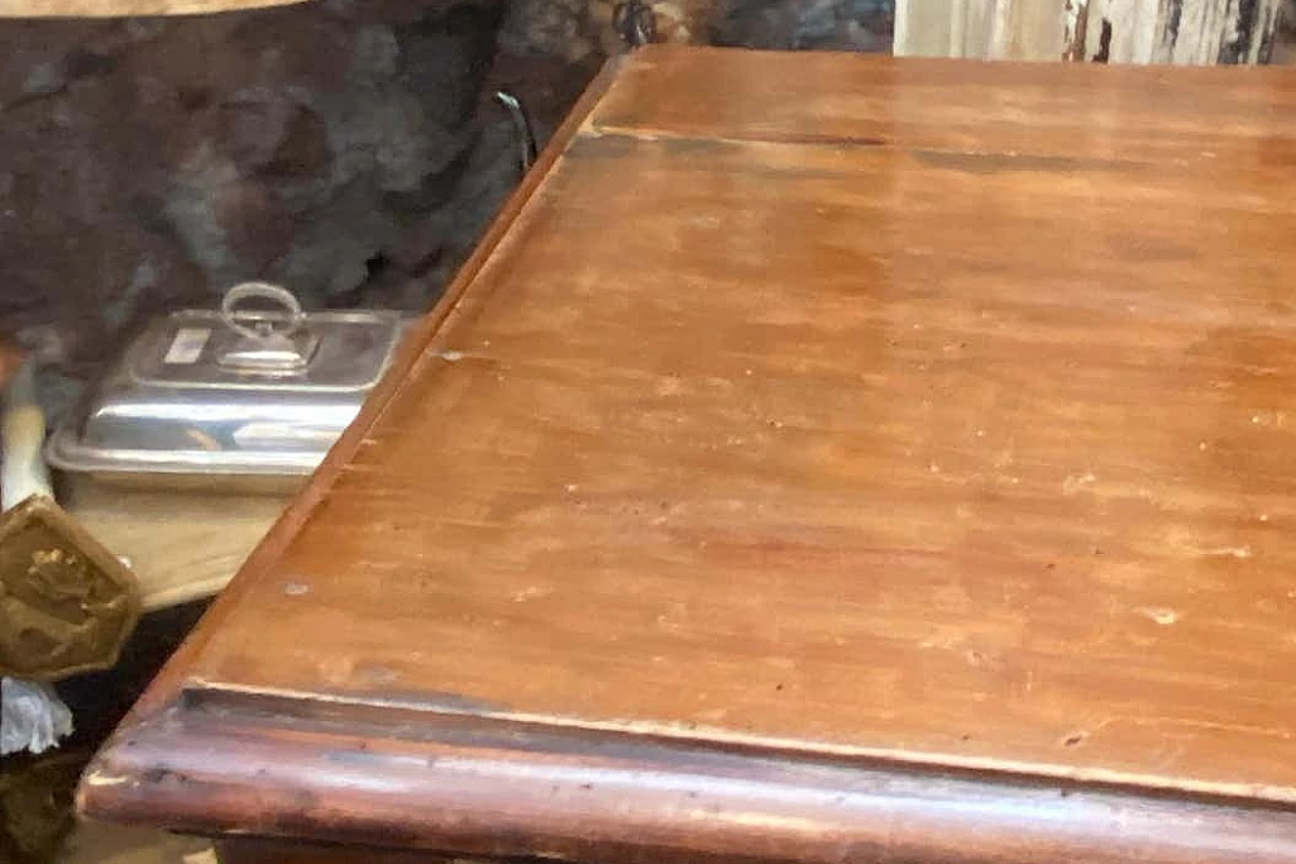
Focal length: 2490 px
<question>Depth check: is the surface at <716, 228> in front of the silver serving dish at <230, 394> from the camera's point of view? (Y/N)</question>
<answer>Y</answer>
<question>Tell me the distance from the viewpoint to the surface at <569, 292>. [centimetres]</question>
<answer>123.3</answer>
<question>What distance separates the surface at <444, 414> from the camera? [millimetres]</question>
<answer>1158</answer>
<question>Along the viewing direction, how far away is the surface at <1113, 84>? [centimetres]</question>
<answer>140.6</answer>
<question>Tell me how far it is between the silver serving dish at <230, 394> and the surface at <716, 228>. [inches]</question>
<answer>18.7</answer>
